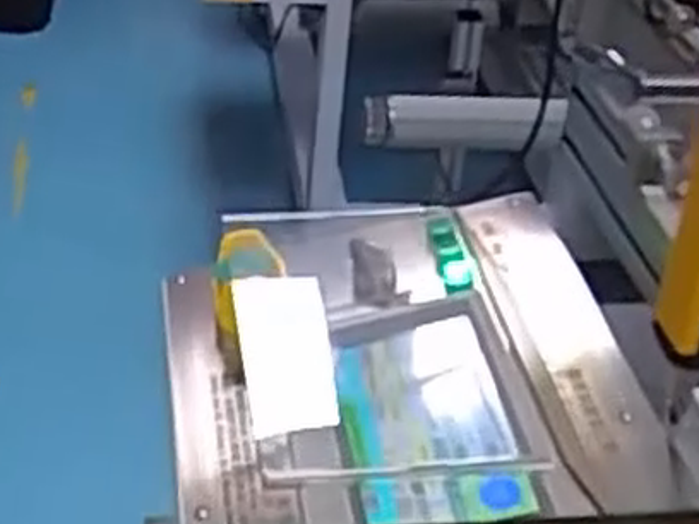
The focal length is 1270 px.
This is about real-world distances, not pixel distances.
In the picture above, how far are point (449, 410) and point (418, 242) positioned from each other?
110mm

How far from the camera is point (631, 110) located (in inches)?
30.07

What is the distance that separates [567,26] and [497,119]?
901mm

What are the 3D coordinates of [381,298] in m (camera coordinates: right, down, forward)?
(0.020, 0.023, 0.805)

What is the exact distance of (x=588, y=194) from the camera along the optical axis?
0.97m

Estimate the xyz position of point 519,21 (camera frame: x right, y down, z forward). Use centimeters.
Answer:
(37.8, -53.6, 282.3)

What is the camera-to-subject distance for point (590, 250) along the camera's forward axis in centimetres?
101.2

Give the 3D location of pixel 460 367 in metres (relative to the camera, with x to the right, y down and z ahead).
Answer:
(0.069, 0.066, 0.806)

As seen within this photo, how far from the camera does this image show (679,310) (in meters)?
0.54

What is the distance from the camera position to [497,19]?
2823 mm

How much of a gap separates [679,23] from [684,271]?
0.923ft

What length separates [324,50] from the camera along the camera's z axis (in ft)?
7.31

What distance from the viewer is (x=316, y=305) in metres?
0.81

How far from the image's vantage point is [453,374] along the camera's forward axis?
809 mm

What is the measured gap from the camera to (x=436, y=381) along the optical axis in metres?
0.81

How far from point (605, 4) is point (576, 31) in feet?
0.10

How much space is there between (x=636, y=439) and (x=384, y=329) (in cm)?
16.9
